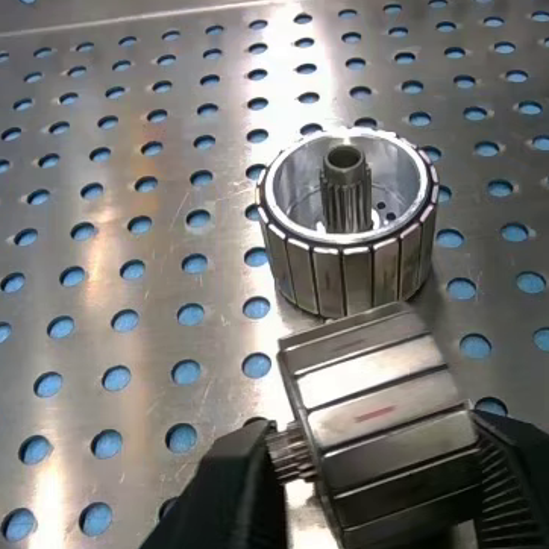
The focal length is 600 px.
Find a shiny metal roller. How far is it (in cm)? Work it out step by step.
Position in the image: (348, 197)
Endpoints: (348, 129), (348, 314)
Size in pixels = 314 − 129 = 185 px
Real size ≈ 3.7 cm
Depth = focal length × real size ÷ size in pixels = 600 × 3.7 ÷ 185 = 12.0 cm
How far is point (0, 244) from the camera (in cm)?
15.1
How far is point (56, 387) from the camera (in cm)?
12.7
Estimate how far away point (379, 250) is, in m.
0.107
